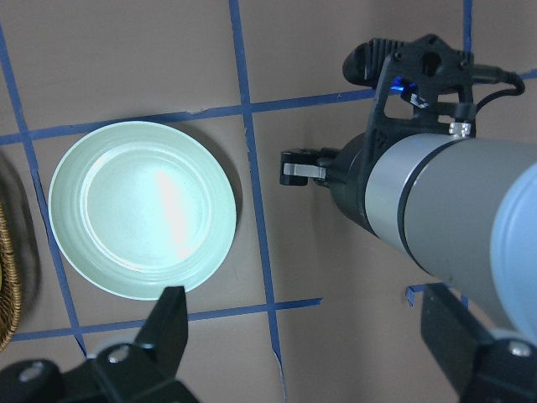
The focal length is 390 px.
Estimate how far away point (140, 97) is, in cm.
41.3
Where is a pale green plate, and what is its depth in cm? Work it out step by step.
Pixel: (143, 211)
Edges: (54, 233), (229, 186)
Size in the image = sqrt((229 - 54)**2 + (233 - 186)**2) = 181 px
Real size ~ 19.6 cm
Distance = focal length * real size / size in the image = 390 * 19.6 / 181 = 42.2 cm
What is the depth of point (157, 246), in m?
0.448
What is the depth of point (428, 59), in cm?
24.5
